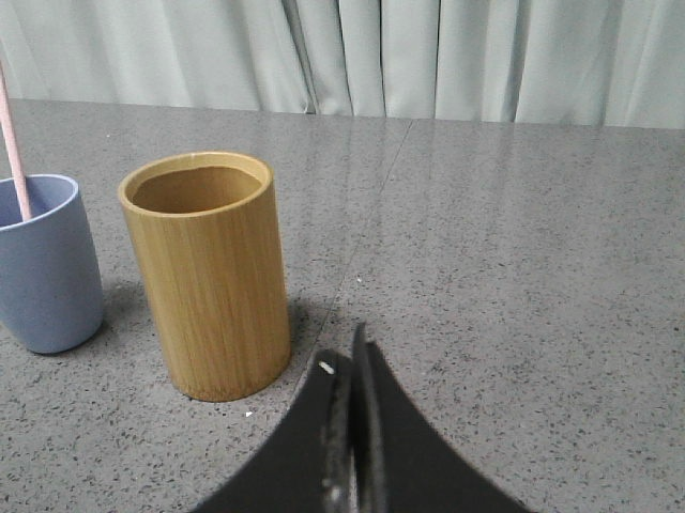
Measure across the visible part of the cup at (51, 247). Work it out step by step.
Actual size ≈ 12.1 cm
Opposite edges: (51, 175), (51, 354)
Size in the image = 354 − 175 = 179 px
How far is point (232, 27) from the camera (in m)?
0.759
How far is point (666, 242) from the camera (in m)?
0.455
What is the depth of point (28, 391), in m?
0.335
